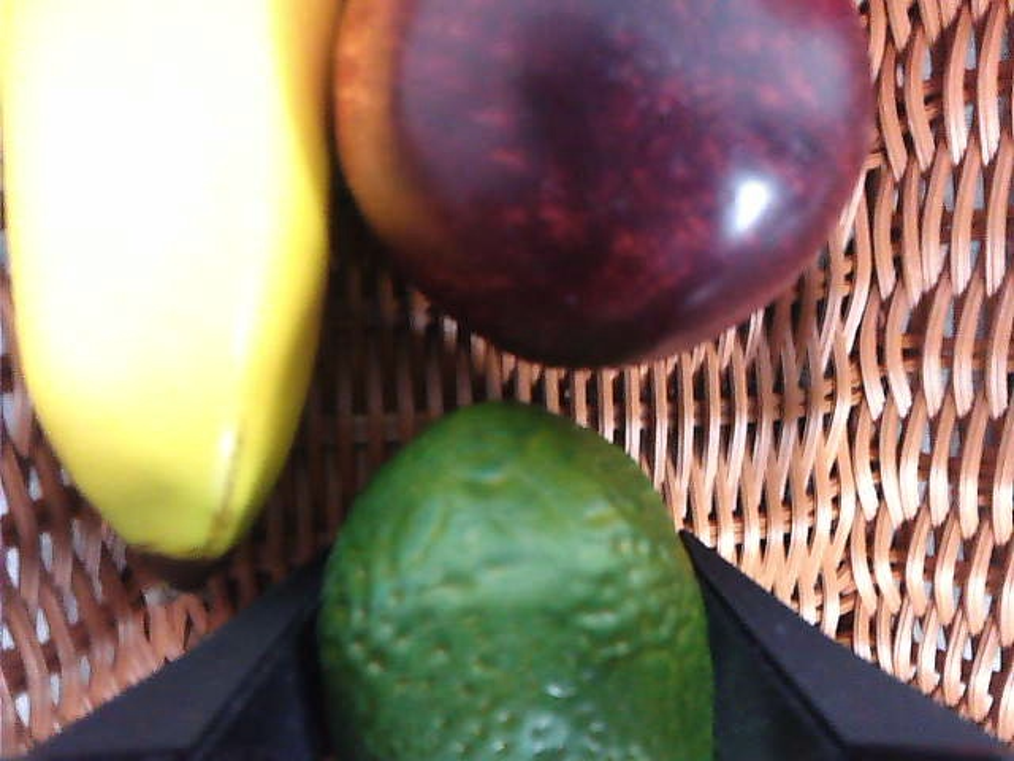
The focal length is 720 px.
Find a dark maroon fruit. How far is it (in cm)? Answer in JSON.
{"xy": [604, 160], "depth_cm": 7.5}
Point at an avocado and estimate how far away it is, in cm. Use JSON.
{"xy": [517, 603], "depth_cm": 7.8}
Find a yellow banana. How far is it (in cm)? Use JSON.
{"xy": [160, 238], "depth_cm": 8.7}
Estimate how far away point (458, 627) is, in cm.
7.8
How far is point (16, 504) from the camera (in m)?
0.118
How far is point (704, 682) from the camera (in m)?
0.090
